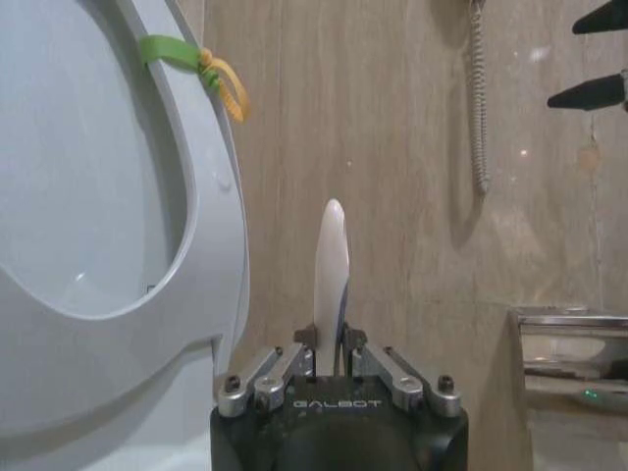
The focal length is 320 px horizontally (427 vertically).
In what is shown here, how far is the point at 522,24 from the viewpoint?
1.946ft

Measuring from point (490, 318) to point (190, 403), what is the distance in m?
0.512

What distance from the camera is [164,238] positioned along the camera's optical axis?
401 millimetres

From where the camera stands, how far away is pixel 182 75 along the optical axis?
1.347 feet

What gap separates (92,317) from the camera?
0.858 feet

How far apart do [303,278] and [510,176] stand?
0.445m

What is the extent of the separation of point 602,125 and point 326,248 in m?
0.591

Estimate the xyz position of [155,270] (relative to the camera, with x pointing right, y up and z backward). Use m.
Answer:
(-0.194, -0.032, -0.385)

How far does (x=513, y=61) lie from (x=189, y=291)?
0.635 meters

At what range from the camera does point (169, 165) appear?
0.407 m

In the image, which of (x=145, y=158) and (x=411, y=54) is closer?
(x=145, y=158)

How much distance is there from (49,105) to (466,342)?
25.97 inches

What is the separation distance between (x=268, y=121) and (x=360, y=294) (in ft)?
1.311

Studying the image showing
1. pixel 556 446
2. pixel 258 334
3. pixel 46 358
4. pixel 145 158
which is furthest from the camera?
pixel 258 334

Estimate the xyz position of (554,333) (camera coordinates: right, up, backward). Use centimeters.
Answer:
(34.9, -10.8, -46.2)

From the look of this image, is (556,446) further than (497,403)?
No

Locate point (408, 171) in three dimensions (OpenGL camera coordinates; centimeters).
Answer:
(19.1, 9.9, -66.0)

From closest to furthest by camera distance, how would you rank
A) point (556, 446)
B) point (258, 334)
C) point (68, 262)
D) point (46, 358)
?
point (46, 358), point (68, 262), point (556, 446), point (258, 334)

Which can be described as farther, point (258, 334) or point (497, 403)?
point (258, 334)

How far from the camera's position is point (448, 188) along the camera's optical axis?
62.6 centimetres

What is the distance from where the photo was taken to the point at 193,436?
0.380m

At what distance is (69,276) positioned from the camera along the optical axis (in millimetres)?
300

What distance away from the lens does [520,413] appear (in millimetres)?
556
